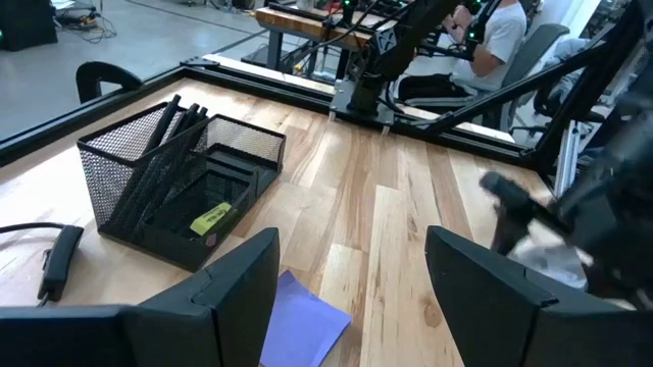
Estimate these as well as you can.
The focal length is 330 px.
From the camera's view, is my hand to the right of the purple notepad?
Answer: Yes
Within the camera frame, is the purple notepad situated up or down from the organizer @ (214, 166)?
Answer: Down
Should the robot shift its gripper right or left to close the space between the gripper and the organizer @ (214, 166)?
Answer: Left
